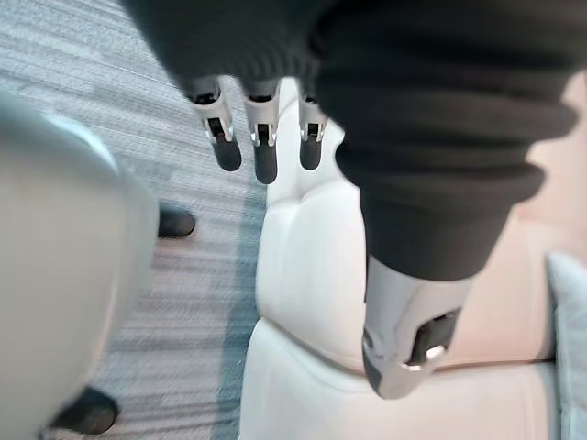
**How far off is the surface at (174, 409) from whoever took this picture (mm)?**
534 millimetres

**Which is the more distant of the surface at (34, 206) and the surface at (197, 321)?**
the surface at (197, 321)

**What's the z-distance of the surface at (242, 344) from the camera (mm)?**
602 millimetres

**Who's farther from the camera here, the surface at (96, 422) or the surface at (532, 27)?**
the surface at (96, 422)

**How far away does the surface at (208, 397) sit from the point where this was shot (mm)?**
562 millimetres

